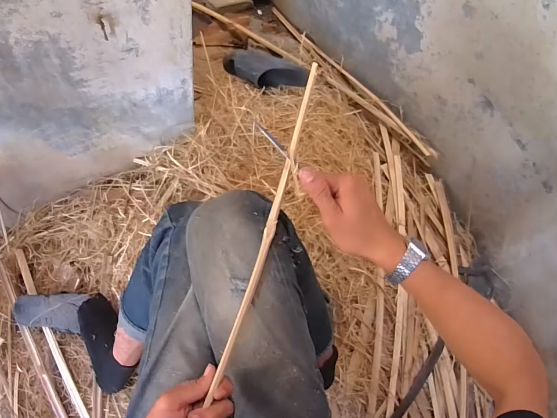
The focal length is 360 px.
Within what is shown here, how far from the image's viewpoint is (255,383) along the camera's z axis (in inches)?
15.25

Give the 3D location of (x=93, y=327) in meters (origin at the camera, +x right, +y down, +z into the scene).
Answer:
(-0.415, 0.283, 0.716)

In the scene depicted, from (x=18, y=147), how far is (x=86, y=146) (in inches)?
6.89

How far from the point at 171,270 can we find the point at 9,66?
0.492 meters

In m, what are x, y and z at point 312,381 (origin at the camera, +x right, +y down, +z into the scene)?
(0.052, 0.220, 0.421)

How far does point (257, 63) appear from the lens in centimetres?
98.9

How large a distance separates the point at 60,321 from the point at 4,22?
69.2cm

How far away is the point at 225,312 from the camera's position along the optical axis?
39.4cm

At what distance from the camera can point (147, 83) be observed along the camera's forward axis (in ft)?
2.392

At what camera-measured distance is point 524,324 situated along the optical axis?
2.951 feet

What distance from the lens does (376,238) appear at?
1.252 feet

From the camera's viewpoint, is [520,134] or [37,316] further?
[520,134]

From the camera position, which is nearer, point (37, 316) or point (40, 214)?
point (37, 316)

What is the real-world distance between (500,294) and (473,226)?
0.790ft

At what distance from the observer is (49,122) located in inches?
25.93

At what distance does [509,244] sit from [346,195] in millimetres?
803

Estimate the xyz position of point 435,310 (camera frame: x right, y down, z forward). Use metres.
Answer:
(0.179, 0.111, 0.363)

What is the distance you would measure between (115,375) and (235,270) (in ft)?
1.610

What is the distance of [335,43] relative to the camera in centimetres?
126.7

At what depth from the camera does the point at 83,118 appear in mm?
711

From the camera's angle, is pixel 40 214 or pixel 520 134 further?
pixel 40 214

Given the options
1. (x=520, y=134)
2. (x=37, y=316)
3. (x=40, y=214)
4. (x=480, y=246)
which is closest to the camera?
(x=37, y=316)

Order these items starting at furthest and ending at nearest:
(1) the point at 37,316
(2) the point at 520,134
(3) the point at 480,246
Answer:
1. (3) the point at 480,246
2. (2) the point at 520,134
3. (1) the point at 37,316
